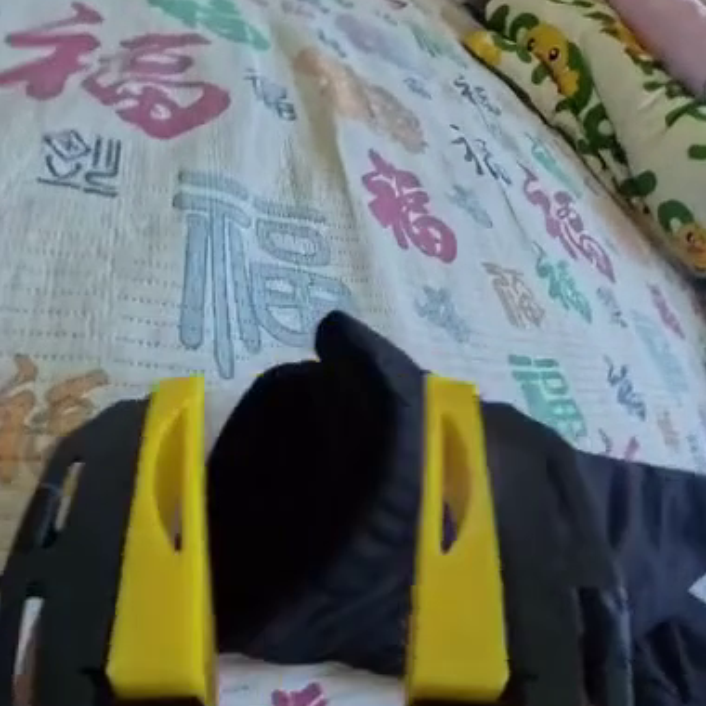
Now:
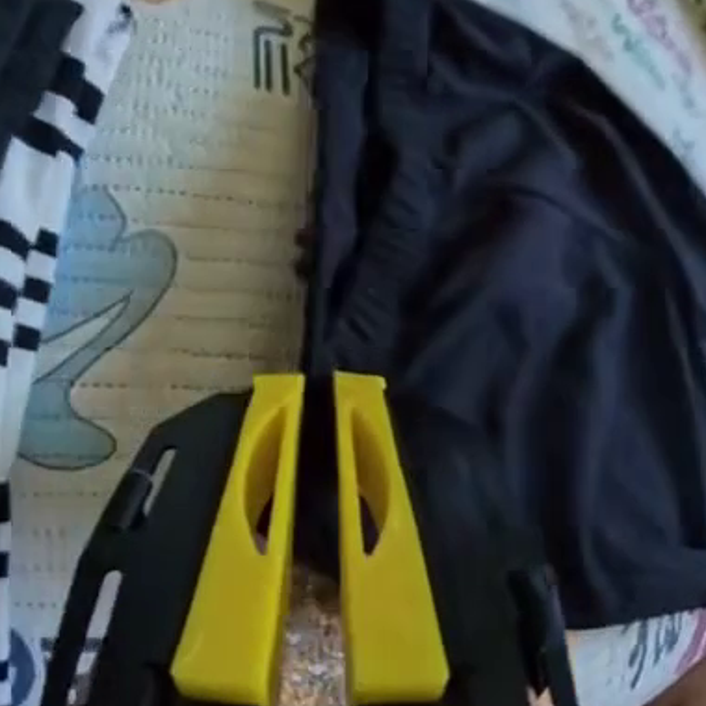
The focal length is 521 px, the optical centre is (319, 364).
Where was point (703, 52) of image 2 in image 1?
[617, 230]
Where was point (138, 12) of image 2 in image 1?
hidden
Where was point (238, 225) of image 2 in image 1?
out of view
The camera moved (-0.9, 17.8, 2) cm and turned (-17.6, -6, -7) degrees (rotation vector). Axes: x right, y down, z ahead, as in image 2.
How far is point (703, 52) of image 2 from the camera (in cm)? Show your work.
Same point in image 1: (617, 230)
Lens distortion: too large to triangulate
Estimated depth ~ 84.8 cm
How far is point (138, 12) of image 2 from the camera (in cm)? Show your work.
Same point in image 1: hidden, so can't triangulate
Estimated depth ~ 24.1 cm
